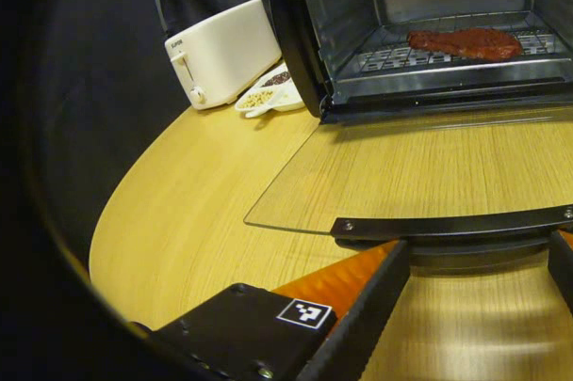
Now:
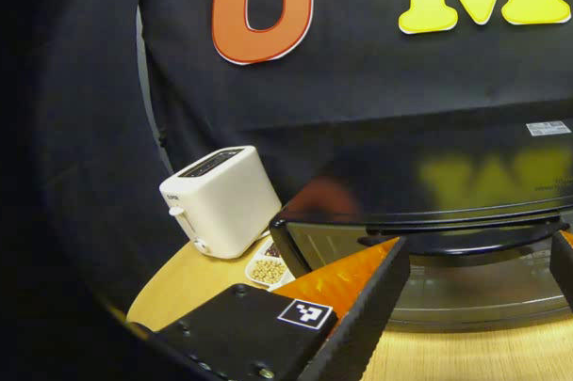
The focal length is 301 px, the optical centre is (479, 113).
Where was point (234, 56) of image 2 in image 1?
out of view
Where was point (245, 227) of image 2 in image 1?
[243, 65]
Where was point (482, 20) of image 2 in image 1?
out of view
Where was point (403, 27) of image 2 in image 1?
out of view
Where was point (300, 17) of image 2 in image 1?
out of view
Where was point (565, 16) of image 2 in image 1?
out of view
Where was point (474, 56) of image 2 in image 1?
out of view
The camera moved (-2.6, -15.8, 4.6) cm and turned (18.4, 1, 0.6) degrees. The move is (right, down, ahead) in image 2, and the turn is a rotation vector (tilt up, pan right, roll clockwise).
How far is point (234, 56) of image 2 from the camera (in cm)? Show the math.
Match in image 1: out of view, so can't triangulate
Depth by eye ≈ 45.9 cm
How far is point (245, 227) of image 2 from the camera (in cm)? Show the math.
Match in image 1: (243, 65)
Lens distortion: too large to triangulate
Depth by eye ≈ 33.9 cm
